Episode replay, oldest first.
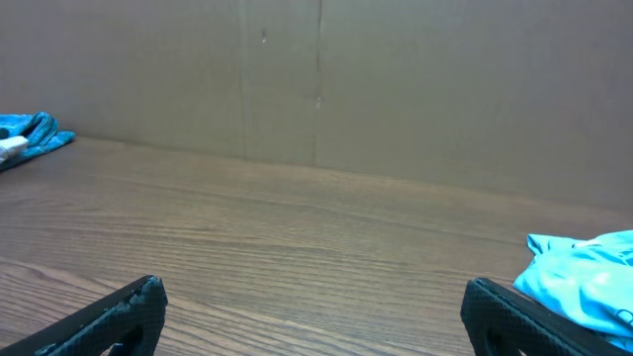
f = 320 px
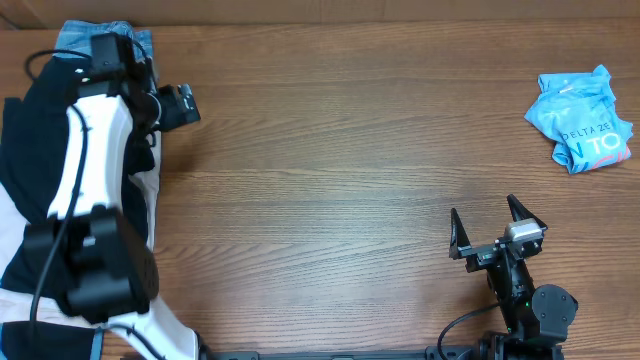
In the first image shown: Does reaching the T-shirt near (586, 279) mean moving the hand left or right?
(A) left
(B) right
B
